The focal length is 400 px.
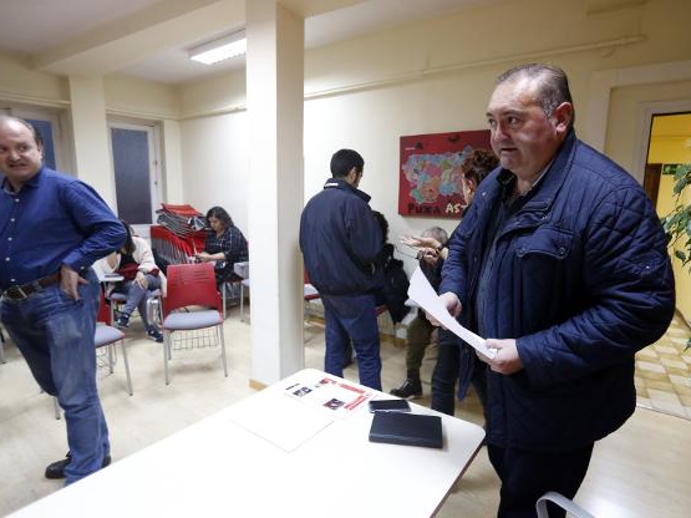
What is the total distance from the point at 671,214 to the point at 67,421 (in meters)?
2.75

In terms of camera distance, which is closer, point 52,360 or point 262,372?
point 52,360

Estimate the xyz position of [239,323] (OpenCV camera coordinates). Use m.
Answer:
(-1.16, 0.71, 4.42)

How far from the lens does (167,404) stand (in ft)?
8.85

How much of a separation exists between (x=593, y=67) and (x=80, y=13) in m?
3.95

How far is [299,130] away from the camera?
2.65 metres

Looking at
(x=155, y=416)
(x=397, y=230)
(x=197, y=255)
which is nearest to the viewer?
(x=155, y=416)

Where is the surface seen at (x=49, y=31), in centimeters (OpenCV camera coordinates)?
(-267, -205, 366)

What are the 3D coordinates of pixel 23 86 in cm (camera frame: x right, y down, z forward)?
(-338, -181, 426)

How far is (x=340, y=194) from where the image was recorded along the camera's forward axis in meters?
2.19

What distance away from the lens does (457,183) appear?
332 cm

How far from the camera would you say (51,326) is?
1690 millimetres

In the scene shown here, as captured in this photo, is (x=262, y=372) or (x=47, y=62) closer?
(x=262, y=372)

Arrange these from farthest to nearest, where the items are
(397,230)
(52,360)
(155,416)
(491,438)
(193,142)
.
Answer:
(193,142) > (397,230) > (155,416) > (52,360) > (491,438)

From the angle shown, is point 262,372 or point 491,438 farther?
point 262,372

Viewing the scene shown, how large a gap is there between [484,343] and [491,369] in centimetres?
10

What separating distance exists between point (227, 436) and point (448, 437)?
0.61 meters

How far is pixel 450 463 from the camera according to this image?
989 mm

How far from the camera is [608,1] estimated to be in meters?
2.55

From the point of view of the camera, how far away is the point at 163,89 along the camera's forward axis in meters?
5.45

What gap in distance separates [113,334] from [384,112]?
2.82 m

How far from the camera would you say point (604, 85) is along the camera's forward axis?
105 inches

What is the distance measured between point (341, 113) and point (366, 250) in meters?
2.24
